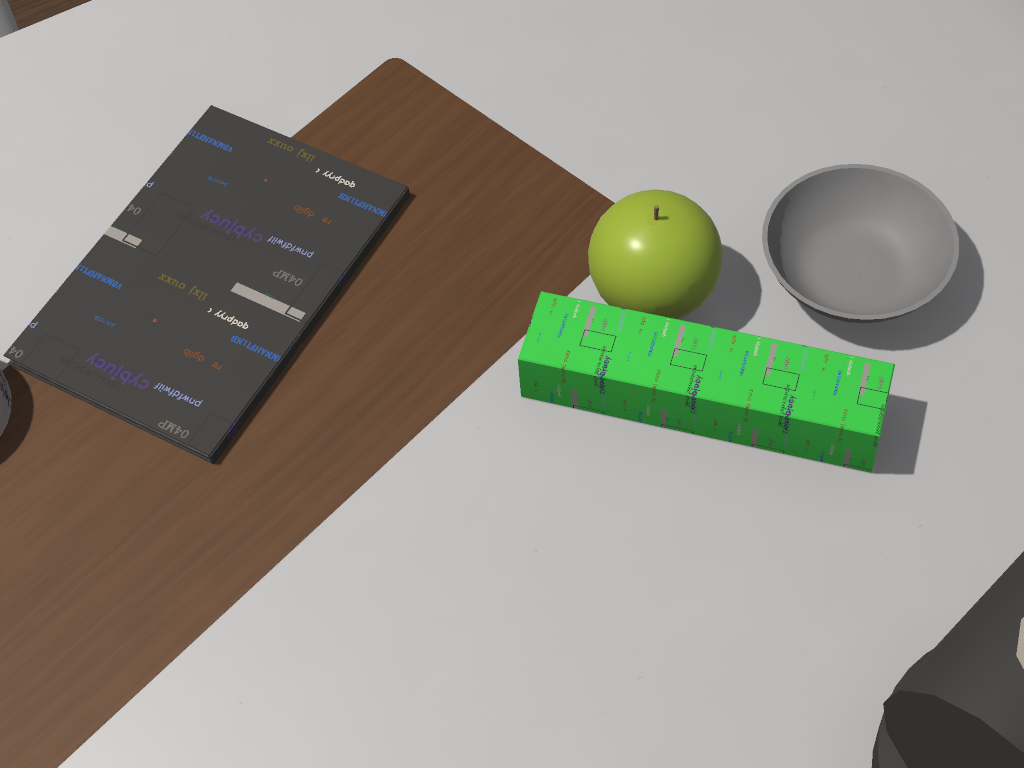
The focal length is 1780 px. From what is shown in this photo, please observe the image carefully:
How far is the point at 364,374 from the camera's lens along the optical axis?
101.3cm

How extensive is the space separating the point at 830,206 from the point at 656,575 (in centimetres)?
25.7

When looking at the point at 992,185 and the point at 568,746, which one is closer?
the point at 568,746

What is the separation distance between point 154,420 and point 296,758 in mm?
215

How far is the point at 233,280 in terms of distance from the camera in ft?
3.42

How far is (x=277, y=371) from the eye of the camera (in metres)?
1.01

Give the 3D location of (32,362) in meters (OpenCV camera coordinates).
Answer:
(-0.274, -0.012, 1.018)

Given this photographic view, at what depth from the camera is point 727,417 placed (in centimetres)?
95.6

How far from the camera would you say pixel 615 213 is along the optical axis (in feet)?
3.24

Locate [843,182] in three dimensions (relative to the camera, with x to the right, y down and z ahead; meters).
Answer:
(0.193, -0.118, 1.041)

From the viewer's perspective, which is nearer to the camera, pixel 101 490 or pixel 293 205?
pixel 101 490

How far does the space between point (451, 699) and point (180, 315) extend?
28.6 centimetres

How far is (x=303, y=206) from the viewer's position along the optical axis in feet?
3.51

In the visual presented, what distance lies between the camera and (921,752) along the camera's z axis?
2.542ft

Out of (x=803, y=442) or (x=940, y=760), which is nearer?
(x=940, y=760)

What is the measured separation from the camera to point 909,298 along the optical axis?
39.74 inches

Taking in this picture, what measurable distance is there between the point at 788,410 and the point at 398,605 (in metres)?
0.23
